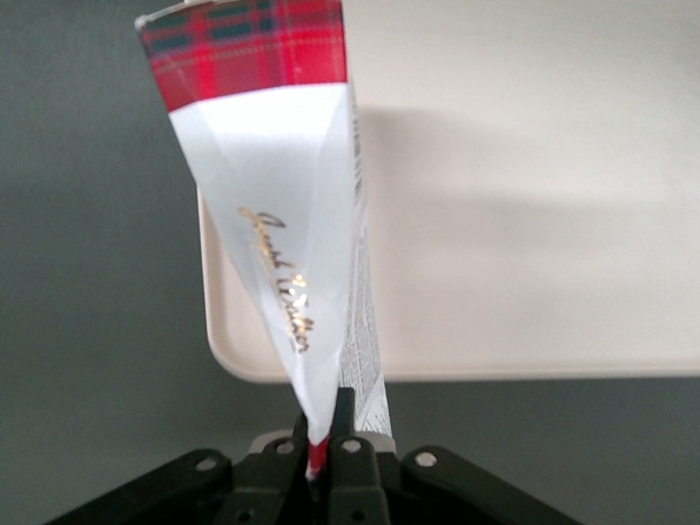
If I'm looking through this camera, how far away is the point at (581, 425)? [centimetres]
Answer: 33.1 cm
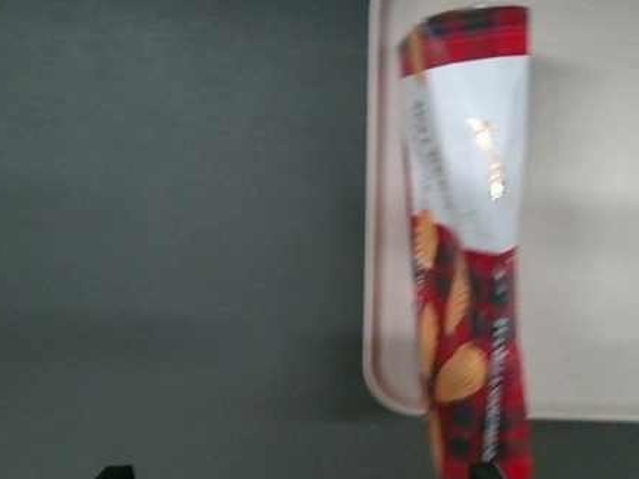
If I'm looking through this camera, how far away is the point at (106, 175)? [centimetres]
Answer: 34.3 cm
